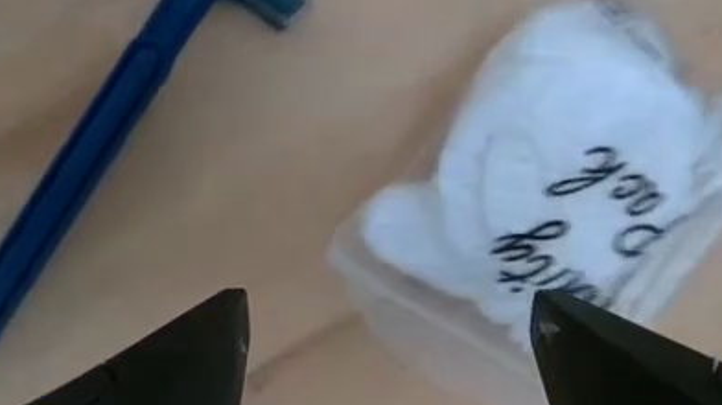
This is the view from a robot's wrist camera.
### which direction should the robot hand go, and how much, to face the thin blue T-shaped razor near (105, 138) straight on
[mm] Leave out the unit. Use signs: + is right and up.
(-59, +28)

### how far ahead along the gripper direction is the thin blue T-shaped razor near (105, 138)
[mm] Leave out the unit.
26

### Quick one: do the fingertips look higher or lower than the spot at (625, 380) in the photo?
higher

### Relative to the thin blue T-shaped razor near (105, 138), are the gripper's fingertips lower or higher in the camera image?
lower

